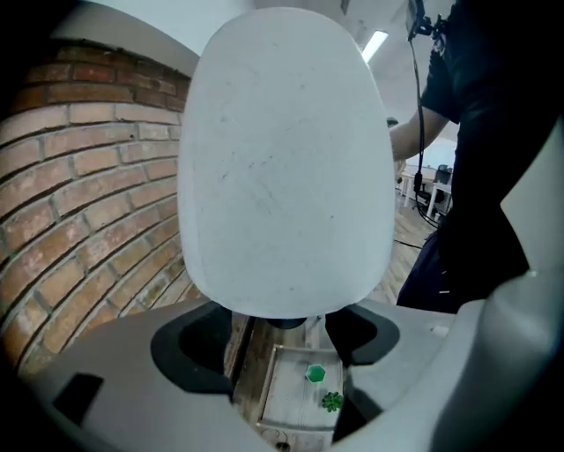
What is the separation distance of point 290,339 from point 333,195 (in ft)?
3.57

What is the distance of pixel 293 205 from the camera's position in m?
0.04

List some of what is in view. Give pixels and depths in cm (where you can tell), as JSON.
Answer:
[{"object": "shade", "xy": [286, 168], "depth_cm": 4.0}, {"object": "dark socket", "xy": [285, 320]}]

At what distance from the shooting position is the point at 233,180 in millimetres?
42

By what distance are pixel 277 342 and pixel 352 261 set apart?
106.9 centimetres

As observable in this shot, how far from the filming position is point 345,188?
4.2 cm

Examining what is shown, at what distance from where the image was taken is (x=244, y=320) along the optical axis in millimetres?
804

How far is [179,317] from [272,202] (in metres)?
0.06

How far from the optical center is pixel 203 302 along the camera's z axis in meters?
0.06

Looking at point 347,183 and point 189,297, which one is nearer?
point 347,183

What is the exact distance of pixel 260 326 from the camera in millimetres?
890

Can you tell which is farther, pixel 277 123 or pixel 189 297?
pixel 189 297

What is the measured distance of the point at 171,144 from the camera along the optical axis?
329 mm

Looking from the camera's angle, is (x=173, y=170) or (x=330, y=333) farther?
(x=173, y=170)

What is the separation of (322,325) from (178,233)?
42.06 inches

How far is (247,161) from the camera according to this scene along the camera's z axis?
4.0 centimetres

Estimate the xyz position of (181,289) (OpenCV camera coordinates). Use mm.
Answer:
(-341, 209, 372)

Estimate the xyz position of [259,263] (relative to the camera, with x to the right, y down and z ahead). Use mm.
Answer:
(-8, 13, 49)
